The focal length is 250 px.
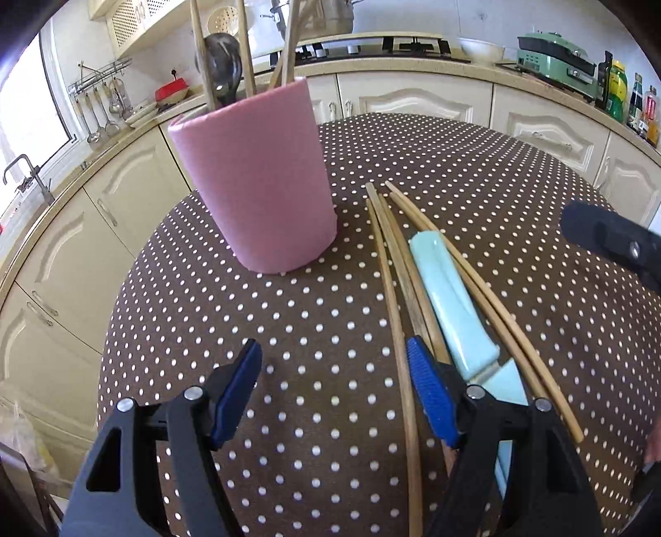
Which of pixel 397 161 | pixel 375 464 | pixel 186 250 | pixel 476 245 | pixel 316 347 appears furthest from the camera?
pixel 397 161

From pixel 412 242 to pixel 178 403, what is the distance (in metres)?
0.140

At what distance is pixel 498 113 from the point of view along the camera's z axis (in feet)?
1.387

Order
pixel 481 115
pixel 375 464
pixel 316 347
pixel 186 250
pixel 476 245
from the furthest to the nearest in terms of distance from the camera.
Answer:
pixel 481 115 > pixel 186 250 > pixel 476 245 > pixel 316 347 > pixel 375 464

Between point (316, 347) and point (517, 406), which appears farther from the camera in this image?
point (316, 347)

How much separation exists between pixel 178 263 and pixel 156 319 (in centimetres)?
5.3

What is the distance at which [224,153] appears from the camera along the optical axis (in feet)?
0.320

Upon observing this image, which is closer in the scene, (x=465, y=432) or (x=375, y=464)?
(x=465, y=432)

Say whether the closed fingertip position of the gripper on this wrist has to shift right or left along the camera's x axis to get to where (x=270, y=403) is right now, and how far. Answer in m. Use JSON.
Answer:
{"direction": "left", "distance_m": 0.029}

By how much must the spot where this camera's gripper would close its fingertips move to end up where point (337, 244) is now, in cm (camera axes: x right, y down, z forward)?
(0.4, -5.6, 3.5)

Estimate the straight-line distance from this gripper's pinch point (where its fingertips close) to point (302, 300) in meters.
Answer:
0.029

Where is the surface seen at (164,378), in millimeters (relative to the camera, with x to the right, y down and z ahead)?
(-101, 61, 120)

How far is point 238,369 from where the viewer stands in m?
0.088

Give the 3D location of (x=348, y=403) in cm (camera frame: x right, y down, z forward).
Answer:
(0.7, 5.7, 10.4)

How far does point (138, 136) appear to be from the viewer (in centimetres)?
65.5

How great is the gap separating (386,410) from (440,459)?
3.5 cm

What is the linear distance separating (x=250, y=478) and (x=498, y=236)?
0.206 meters

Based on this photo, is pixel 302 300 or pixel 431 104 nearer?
pixel 302 300

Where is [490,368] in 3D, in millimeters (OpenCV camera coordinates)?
(73, 42, 96)

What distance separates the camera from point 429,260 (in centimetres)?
13.3

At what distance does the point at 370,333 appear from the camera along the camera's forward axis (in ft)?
0.406

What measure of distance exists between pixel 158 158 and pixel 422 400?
1.156m

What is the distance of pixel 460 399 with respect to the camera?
0.070 meters

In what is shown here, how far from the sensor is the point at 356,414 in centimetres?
10.0

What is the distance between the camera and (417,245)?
141 millimetres

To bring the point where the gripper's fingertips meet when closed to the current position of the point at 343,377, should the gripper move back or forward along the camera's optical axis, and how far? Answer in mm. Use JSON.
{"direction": "back", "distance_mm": 19}

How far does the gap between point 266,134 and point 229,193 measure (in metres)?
0.036
